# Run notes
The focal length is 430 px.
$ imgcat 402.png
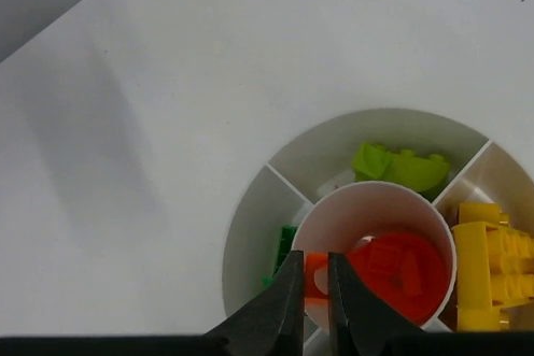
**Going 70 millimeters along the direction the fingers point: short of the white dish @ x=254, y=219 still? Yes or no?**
no

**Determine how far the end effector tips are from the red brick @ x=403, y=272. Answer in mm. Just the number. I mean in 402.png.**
64

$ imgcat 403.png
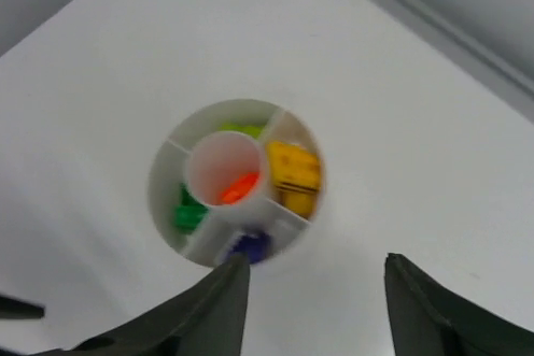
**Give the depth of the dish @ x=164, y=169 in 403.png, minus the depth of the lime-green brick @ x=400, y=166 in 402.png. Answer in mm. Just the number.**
144

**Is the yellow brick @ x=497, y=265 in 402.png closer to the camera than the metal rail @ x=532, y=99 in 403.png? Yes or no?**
yes

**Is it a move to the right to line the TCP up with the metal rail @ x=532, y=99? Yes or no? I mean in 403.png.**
yes

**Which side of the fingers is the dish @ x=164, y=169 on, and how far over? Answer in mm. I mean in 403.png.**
left 135

